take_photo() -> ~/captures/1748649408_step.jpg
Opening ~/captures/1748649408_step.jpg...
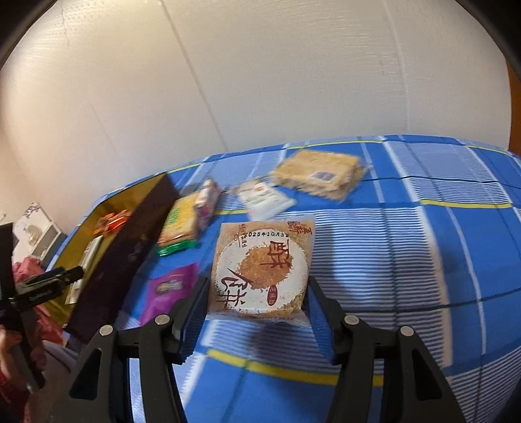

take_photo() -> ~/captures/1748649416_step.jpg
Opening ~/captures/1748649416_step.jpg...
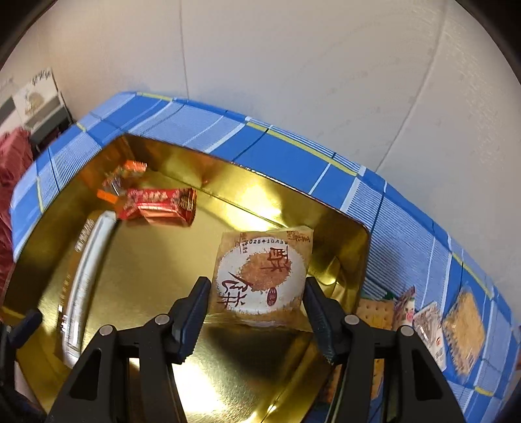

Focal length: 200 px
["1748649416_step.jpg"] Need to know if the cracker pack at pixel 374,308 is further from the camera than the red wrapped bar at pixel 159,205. no
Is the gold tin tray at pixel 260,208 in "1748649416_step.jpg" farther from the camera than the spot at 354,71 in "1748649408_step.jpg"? no
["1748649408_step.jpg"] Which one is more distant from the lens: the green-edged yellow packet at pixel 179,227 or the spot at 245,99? spot at 245,99
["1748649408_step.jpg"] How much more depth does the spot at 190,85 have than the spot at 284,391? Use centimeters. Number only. 23.7
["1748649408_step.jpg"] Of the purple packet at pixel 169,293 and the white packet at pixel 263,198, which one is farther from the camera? white packet
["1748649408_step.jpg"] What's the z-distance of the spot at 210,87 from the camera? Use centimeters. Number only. 32.7
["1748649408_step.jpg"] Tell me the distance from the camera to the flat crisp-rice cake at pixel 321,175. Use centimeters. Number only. 19.7
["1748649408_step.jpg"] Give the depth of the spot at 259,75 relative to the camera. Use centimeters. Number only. 29.1
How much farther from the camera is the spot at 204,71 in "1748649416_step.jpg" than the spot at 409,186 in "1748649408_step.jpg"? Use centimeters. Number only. 9.9
